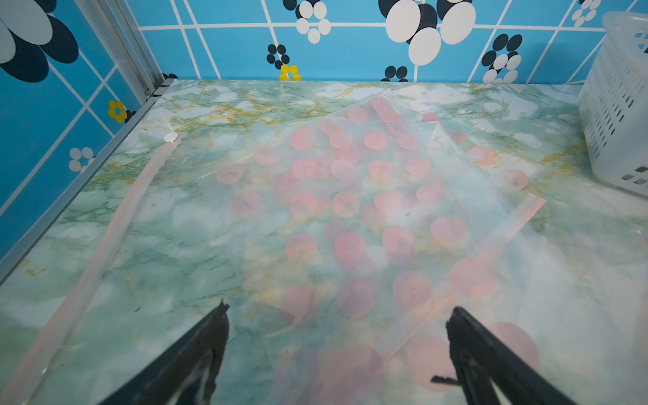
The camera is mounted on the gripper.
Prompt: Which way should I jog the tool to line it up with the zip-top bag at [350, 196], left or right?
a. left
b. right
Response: b. right

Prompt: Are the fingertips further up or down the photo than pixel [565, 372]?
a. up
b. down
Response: a. up

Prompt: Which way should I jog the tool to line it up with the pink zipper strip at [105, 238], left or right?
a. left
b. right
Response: a. left

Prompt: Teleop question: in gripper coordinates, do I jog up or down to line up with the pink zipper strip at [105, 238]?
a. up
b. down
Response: b. down

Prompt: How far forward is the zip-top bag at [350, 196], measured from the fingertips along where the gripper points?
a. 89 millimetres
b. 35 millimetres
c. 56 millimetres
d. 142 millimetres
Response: d. 142 millimetres

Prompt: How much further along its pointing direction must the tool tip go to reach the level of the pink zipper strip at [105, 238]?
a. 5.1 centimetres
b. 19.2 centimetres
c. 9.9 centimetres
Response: c. 9.9 centimetres

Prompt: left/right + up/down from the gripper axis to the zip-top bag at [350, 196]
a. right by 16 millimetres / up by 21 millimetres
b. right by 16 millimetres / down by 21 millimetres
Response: b. right by 16 millimetres / down by 21 millimetres

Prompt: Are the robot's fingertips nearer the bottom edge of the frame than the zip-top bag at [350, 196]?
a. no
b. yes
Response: b. yes

